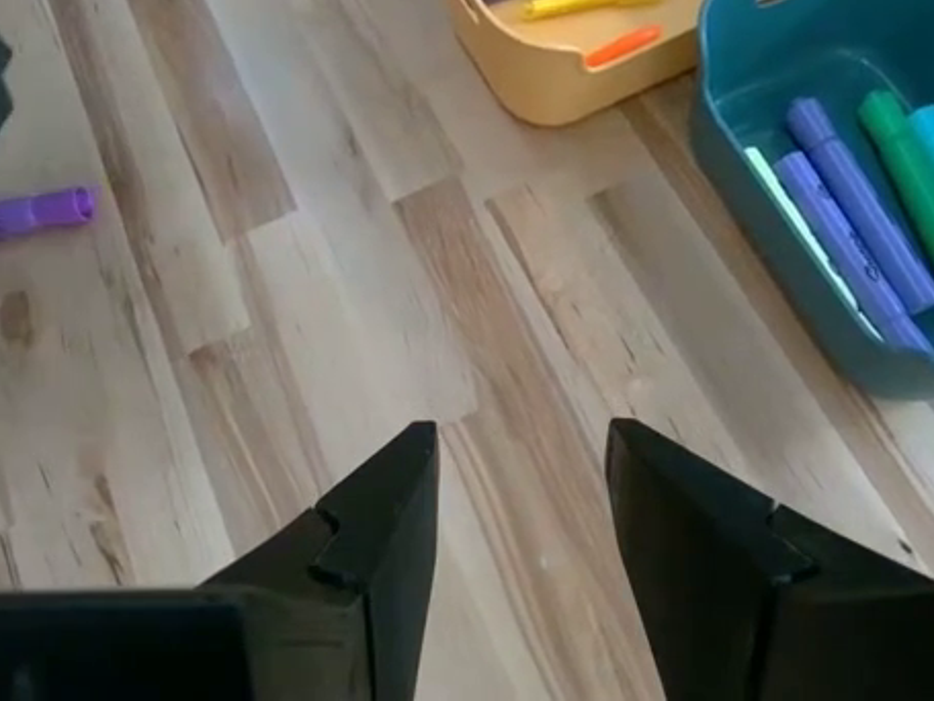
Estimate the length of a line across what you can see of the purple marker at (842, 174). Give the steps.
True size ≈ 11.9 cm
Edge pixels: (794, 100), (928, 307)
Size in pixels = √((928 - 794)² + (307 - 100)²) = 247 px
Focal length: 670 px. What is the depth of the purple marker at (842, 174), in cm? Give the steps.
Depth = focal length × true size / size in pixels = 670 × 11.9 / 247 = 32.3 cm
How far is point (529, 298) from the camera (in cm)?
32.7
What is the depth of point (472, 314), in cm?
32.6
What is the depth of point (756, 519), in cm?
7.0
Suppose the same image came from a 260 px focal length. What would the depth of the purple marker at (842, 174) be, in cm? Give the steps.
Depth = focal length × true size / size in pixels = 260 × 11.9 / 247 = 12.5 cm
